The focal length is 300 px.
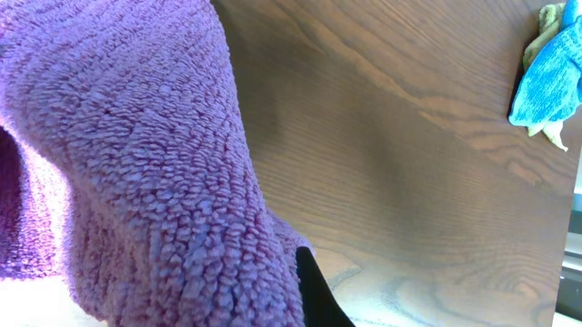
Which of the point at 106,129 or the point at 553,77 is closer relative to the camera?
the point at 106,129

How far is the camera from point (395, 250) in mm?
320

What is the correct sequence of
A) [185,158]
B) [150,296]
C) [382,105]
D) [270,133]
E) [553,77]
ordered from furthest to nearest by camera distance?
1. [553,77]
2. [382,105]
3. [270,133]
4. [185,158]
5. [150,296]

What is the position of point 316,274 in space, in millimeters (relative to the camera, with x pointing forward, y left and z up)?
(77, -7, -30)

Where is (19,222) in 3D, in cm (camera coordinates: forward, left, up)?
(15.8, 14.5, -3.3)

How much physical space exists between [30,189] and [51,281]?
0.057 m

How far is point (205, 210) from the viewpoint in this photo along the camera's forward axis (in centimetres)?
8.0

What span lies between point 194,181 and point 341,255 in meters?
0.228

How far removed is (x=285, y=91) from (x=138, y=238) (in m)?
0.191

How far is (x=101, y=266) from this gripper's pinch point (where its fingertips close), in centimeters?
6.0

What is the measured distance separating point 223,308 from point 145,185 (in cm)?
4.1

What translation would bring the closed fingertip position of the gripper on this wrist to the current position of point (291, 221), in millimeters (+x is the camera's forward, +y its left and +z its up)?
(158, -3, -16)

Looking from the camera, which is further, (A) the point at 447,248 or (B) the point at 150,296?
(A) the point at 447,248

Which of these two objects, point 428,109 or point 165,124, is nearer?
point 165,124

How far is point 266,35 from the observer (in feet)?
0.771

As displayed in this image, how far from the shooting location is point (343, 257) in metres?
0.284

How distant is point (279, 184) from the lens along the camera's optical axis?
0.246 meters

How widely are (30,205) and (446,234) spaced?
15.88 inches

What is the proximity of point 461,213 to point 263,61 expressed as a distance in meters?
0.322

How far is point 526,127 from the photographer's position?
1.516 feet

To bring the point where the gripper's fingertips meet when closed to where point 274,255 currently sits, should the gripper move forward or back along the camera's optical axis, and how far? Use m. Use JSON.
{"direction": "back", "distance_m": 0.017}

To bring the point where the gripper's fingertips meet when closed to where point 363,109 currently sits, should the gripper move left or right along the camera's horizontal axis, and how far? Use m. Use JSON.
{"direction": "right", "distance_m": 0.074}

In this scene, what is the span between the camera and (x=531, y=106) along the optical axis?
0.427 m

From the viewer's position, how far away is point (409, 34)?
1.047 ft

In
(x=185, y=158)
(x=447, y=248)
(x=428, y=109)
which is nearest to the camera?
(x=185, y=158)

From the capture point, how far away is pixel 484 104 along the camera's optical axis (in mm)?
399

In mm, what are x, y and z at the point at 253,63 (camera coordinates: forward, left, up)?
(230, 27, 77)
